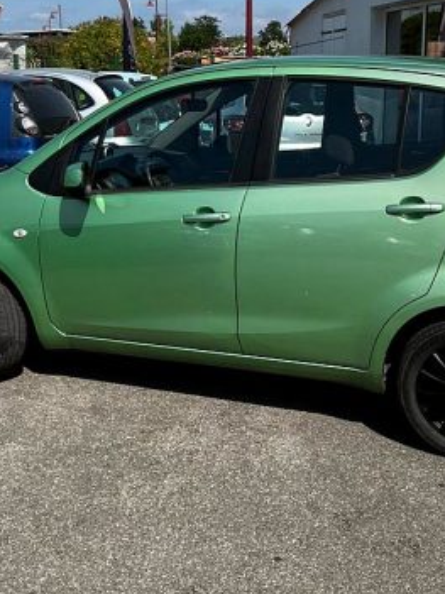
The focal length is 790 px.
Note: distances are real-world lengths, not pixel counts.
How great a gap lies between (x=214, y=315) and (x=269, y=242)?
464 mm

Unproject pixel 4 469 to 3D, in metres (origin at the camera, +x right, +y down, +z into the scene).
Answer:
(-0.92, 0.72, 3.50)

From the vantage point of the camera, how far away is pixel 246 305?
3.61m

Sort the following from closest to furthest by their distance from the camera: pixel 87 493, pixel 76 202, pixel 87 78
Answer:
pixel 87 493, pixel 76 202, pixel 87 78

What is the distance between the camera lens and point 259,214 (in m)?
3.48

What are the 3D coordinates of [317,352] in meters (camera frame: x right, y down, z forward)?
(0.42, 0.24, 3.56)

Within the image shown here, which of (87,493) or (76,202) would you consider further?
(76,202)

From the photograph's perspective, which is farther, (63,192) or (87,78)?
(87,78)

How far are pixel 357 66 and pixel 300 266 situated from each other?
36.3 inches

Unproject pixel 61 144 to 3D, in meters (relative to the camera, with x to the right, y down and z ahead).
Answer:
(-0.81, -0.76, 3.97)

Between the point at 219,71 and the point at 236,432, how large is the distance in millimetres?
1685

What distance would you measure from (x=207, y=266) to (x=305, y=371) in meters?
0.65

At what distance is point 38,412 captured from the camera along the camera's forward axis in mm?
4036

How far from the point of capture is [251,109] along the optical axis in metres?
3.58

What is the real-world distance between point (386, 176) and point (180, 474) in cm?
151

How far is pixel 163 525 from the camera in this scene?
3050mm

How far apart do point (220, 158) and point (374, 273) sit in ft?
3.01

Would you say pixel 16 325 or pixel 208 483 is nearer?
pixel 208 483

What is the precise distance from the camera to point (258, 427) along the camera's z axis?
12.5 ft

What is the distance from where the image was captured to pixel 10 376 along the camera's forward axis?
4452 mm

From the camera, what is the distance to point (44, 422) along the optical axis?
3.92 m

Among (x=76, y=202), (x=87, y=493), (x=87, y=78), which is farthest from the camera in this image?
(x=87, y=78)

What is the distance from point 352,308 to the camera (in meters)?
3.40
